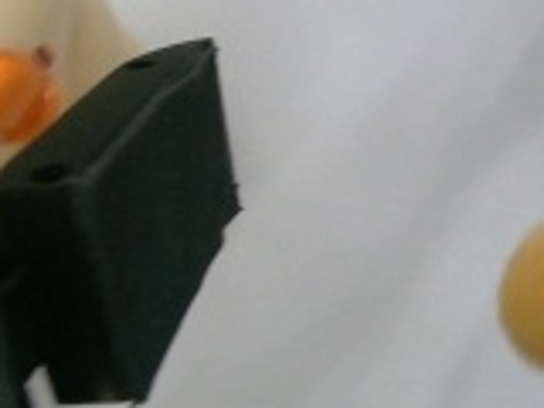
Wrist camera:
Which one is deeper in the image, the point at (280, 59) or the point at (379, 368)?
point at (280, 59)
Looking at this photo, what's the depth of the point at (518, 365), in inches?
8.2
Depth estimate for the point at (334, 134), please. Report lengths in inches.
9.8
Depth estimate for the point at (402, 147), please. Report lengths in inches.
9.5
